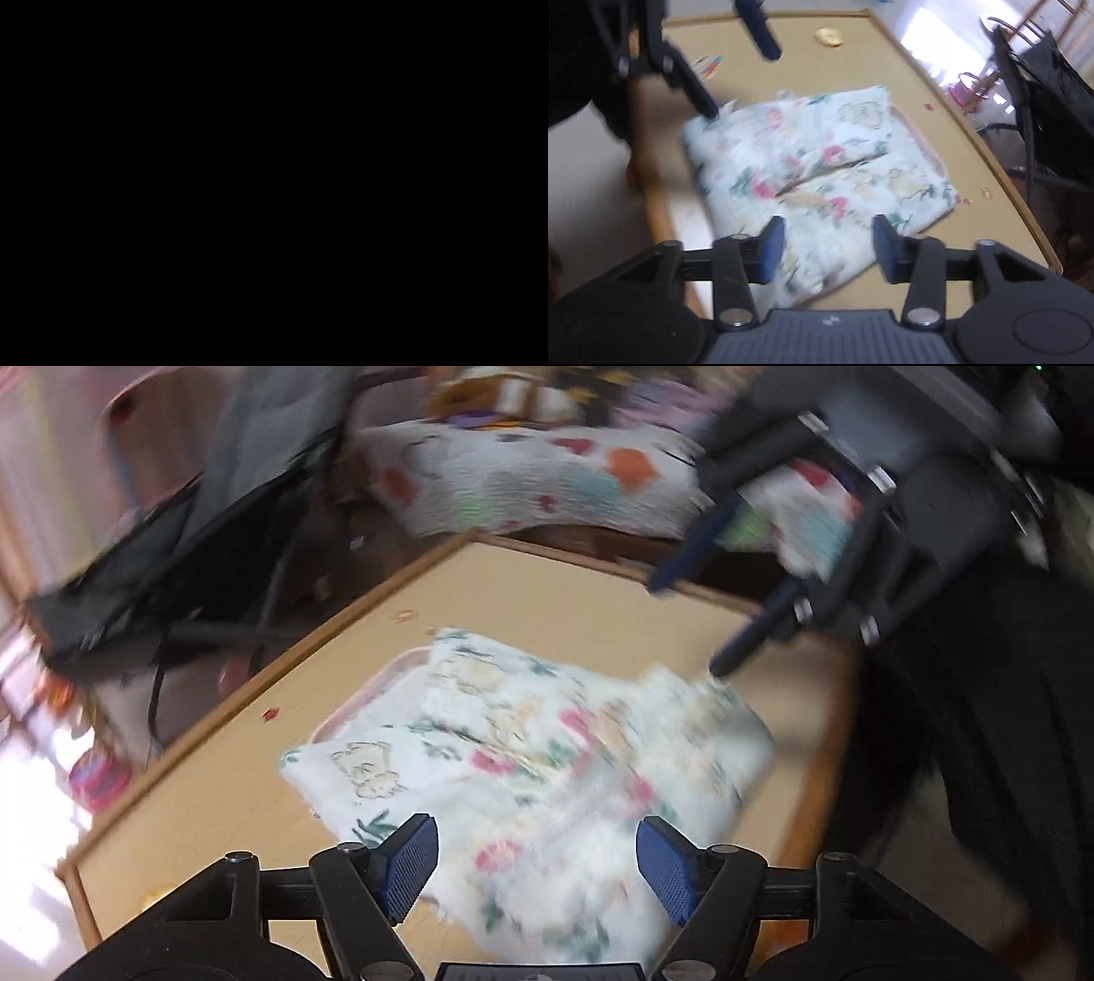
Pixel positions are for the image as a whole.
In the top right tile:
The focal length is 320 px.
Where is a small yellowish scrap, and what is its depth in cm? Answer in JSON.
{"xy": [829, 37], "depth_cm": 42.5}
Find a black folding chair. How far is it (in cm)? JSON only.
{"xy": [1058, 102], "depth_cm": 61.2}
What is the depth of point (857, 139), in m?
0.302
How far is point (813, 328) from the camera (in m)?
0.052
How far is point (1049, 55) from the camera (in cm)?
93.2
